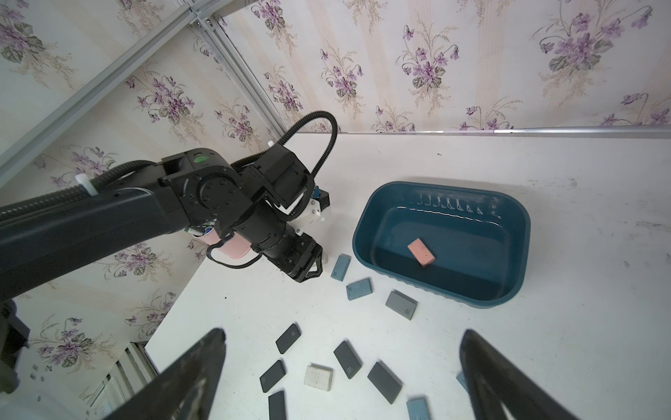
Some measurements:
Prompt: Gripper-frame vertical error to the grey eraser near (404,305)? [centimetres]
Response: 21.2cm down

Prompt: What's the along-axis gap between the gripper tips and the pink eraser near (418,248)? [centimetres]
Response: 28.0cm

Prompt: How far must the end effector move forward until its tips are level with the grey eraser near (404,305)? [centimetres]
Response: 21.4cm

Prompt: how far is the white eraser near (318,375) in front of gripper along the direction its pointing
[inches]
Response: 6.5in

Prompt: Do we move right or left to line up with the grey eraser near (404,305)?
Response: Right

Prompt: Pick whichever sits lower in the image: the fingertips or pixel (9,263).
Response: The fingertips

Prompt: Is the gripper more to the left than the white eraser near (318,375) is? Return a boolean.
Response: False

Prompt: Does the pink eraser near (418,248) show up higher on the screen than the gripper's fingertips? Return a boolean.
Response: True

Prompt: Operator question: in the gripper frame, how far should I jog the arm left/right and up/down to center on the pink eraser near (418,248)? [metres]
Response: 0.139m right, 0.155m down

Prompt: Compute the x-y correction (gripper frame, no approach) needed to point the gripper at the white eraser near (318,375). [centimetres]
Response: 3.3cm left, 30.6cm down

